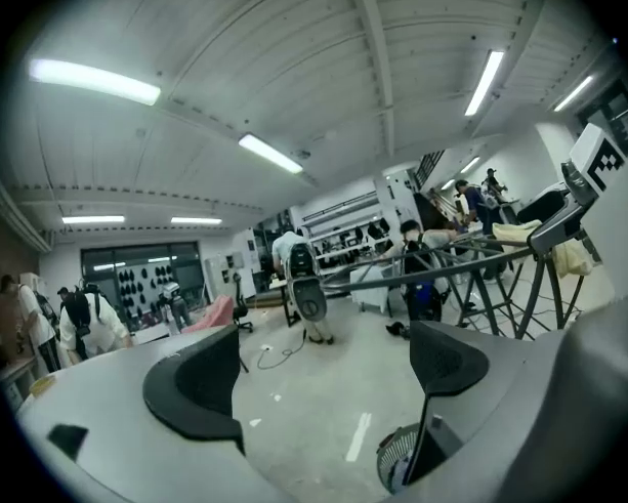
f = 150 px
Operator: Relative to the spot at pixel 295,346, how far back does the spot at pixel 245,186 sit? Round it.
Robot: 4ft
Operator: Calculate the distance from the spot at pixel 283,160 to the spot at pixel 245,186.
A: 5ft B: 3ft
Robot: A: 5ft
Operator: Farther one, the spot at pixel 271,196 or the spot at pixel 295,262?
A: the spot at pixel 295,262 B: the spot at pixel 271,196
Robot: B: the spot at pixel 271,196
Operator: Need depth of the spot at pixel 335,125 from the camera.
A: 10ft B: 6ft
Robot: B: 6ft
